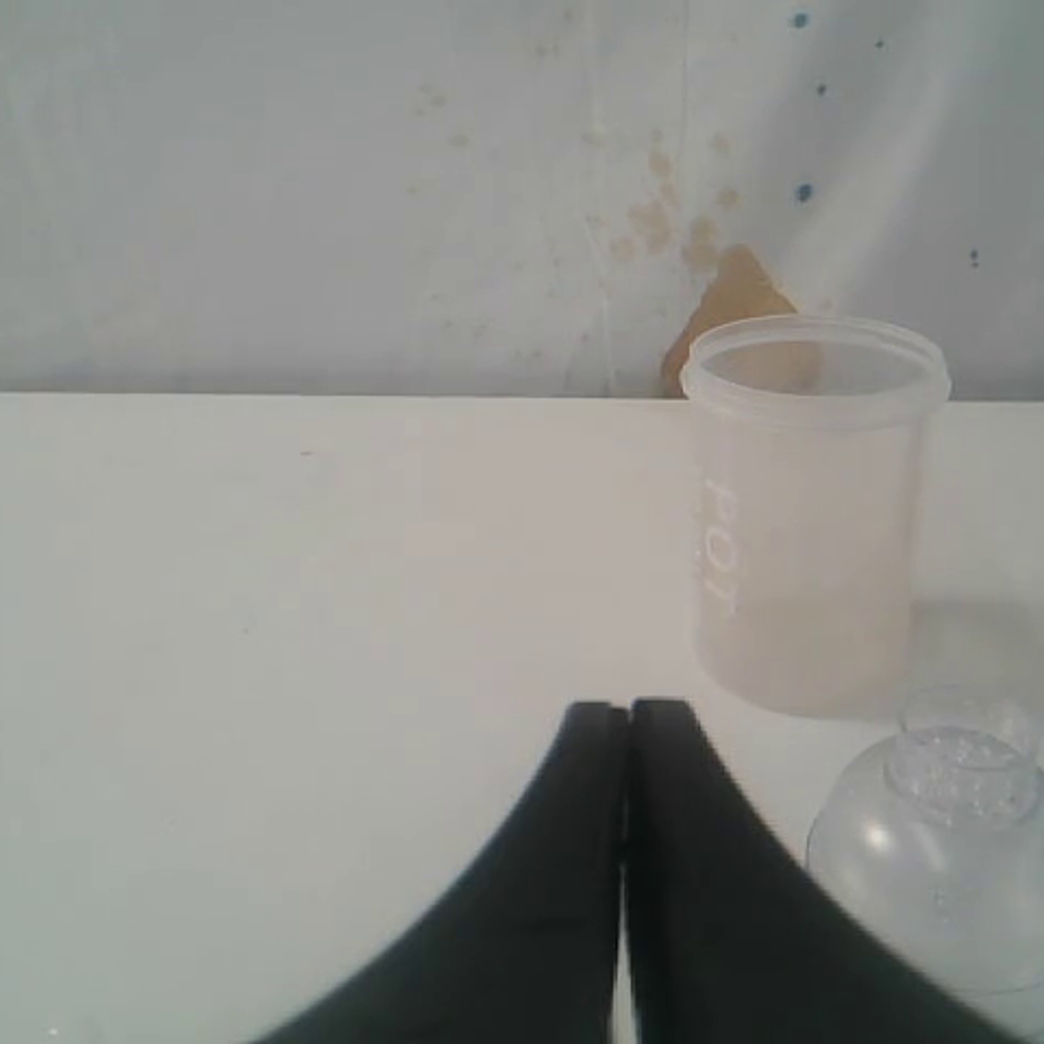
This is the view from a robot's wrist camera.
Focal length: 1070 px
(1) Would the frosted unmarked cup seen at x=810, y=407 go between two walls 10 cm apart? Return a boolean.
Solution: true
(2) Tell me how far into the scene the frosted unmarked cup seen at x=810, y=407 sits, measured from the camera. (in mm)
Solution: 367 mm
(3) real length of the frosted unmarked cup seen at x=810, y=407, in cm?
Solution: 16.2 cm
